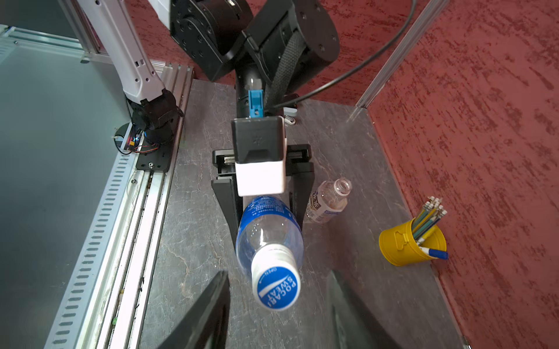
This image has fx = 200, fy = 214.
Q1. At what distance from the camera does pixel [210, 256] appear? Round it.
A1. ~0.43 m

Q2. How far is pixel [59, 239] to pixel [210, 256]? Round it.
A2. ~0.28 m

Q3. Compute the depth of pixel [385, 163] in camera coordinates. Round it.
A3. ~0.72 m

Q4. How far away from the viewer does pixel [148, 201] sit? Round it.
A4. ~0.45 m

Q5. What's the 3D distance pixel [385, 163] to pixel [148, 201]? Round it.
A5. ~0.75 m

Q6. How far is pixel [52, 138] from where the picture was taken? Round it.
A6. ~0.47 m

